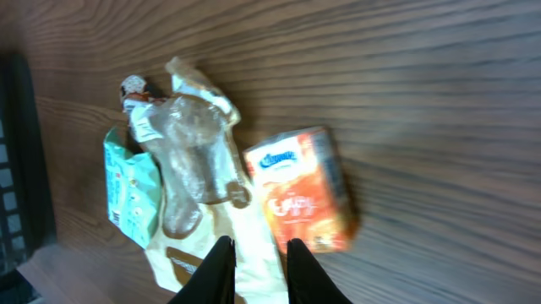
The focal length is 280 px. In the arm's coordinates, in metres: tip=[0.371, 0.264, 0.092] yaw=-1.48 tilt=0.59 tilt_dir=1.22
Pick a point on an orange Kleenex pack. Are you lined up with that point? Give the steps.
Orange Kleenex pack: at (293, 167)
Spot straight below the gripper: (340, 185)
Offset right in the picture: about -0.027 m
Offset up in the picture: about 0.011 m
Picture right, in the arm's axes = (cos(yaw), sin(yaw)) = (cos(-1.48), sin(-1.48)) = (0.091, -0.996)
Picture up, in the arm's axes = (-sin(yaw), cos(yaw)) = (0.996, 0.091)
Move = offset right * picture right + offset up * picture up = -0.027 * (0.091, -0.996) + 0.011 * (0.996, 0.091) = (0.008, 0.028) m
New position = tip + move = (0.371, 0.264) + (0.008, 0.028) = (0.379, 0.292) m
Length of the move = sqrt(0.008^2 + 0.028^2) = 0.029 m
Lined up (within 0.02 m)? 0.029 >= 0.02, so no
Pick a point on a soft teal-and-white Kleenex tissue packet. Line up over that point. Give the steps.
Soft teal-and-white Kleenex tissue packet: at (132, 173)
Spot straight below the gripper: (340, 185)
Offset right in the picture: about -0.184 m
Offset up in the picture: about -0.016 m, after correcting for the viewing angle (in raw pixels, the point is above the landing spot)
Picture right, in the arm's axes = (cos(yaw), sin(yaw)) = (cos(-1.48), sin(-1.48)) = (0.091, -0.996)
Picture up, in the arm's axes = (-sin(yaw), cos(yaw)) = (0.996, 0.091)
Move = offset right * picture right + offset up * picture up = -0.184 * (0.091, -0.996) + (-0.016) * (0.996, 0.091) = (-0.033, 0.182) m
New position = tip + move = (0.371, 0.264) + (-0.033, 0.182) = (0.338, 0.446) m
Length of the move = sqrt((-0.033)^2 + 0.182^2) = 0.185 m
Lined up before moving (within 0.02 m)? 0.185 >= 0.02, so no
